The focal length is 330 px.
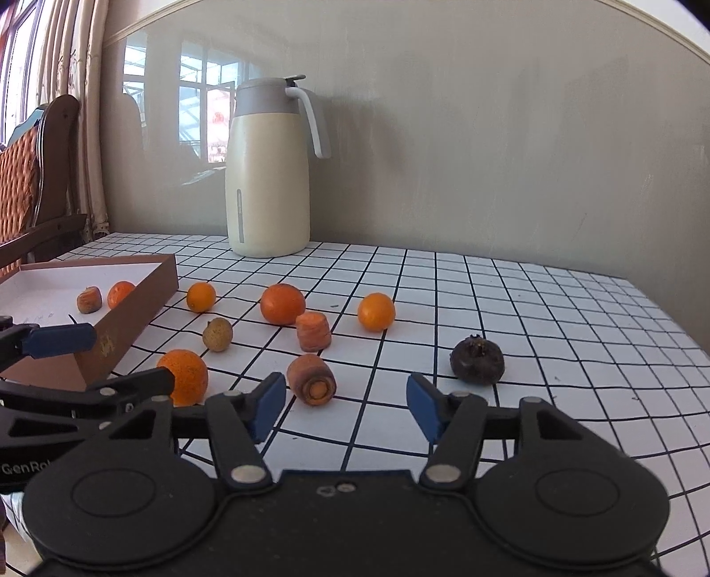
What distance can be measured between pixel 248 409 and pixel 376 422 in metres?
0.13

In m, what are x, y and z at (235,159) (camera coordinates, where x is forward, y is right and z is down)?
(0.437, -0.162, -0.209)

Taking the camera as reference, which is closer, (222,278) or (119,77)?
(222,278)

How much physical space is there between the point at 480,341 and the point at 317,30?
57.4 cm

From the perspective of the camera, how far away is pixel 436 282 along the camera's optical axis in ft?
1.35

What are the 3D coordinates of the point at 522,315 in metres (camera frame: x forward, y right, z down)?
(0.332, 0.196, 0.016)

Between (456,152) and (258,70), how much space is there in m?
0.39

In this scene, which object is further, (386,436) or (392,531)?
(386,436)

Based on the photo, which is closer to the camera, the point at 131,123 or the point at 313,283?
the point at 313,283

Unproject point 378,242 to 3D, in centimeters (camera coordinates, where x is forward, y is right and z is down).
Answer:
(57.9, 5.8, -10.4)

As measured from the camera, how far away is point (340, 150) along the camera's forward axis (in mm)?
530

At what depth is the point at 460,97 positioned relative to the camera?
0.44 meters

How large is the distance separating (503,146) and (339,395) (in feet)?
1.56

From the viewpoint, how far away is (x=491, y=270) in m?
0.46

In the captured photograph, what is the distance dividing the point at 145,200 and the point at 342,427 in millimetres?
752

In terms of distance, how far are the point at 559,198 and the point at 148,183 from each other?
0.86 m

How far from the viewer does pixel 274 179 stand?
0.44 m

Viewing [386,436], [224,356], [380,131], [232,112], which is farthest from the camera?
[232,112]

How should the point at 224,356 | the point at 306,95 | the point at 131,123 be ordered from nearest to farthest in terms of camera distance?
the point at 224,356 < the point at 306,95 < the point at 131,123

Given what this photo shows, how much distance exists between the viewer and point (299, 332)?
271mm

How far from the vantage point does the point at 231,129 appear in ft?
1.42

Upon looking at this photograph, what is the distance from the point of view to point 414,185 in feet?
1.72

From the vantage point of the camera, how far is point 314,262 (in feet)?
1.55
